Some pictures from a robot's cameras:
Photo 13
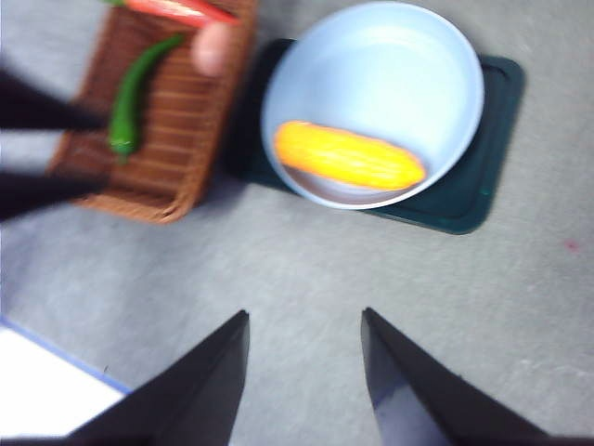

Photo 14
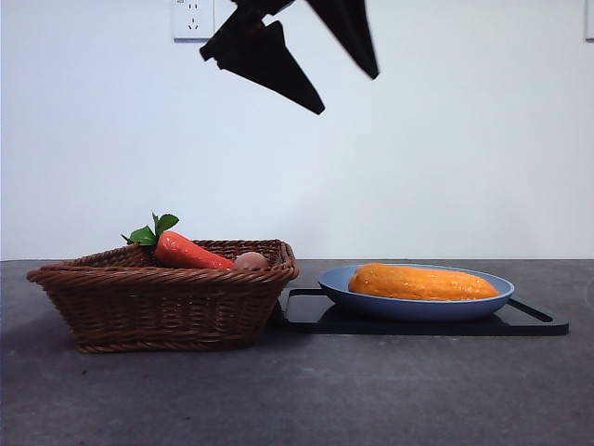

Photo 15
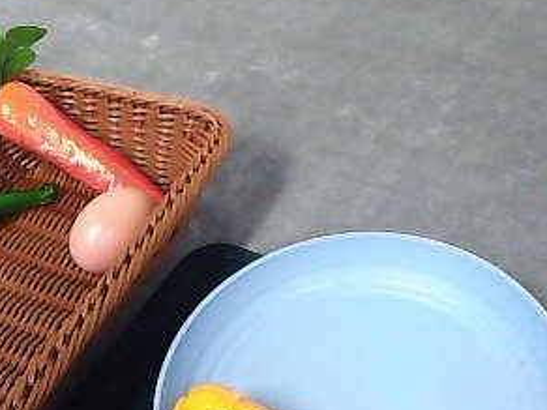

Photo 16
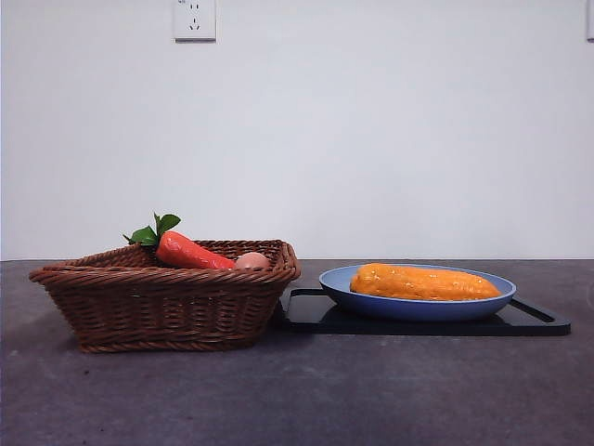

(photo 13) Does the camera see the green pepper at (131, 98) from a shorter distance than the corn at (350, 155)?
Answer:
no
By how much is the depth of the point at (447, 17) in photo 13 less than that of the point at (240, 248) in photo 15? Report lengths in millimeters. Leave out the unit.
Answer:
101
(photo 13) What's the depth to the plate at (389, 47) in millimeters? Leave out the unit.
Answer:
406
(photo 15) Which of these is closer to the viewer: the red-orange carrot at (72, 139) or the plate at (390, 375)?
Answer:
plate
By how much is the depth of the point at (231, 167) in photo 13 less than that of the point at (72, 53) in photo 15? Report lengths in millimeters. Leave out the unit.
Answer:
267
